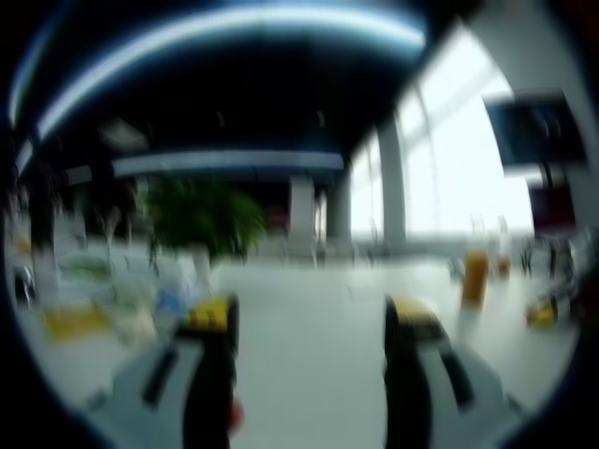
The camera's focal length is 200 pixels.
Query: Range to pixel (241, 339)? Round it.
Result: About 0.3 m.
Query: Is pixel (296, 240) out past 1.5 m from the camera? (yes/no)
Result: yes
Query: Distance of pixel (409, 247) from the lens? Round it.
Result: The camera is 2.0 m from pixel (409, 247).
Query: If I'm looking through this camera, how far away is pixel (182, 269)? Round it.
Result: Pixel (182, 269) sits about 0.3 m away.
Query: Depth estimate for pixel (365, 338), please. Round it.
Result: 0.3 m.
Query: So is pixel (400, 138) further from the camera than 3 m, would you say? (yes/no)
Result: no
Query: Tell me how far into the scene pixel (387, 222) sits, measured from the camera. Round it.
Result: It's 2.7 m away.
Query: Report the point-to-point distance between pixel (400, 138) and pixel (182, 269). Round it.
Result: Approximately 2.8 m.
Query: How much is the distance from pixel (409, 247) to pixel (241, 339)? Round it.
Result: 2.1 m or so.
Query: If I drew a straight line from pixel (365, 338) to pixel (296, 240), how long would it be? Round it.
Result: Looks like 2.9 m.
